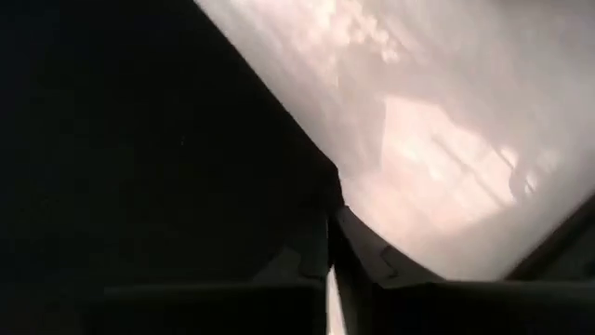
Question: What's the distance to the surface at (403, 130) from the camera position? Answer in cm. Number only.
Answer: 12.7

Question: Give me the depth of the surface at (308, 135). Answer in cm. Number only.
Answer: 12.5

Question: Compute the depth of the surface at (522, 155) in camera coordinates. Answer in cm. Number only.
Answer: 13.5

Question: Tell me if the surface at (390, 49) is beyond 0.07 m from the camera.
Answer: yes

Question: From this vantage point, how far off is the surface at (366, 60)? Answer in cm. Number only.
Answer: 11.4

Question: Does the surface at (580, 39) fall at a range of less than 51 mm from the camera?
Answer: no

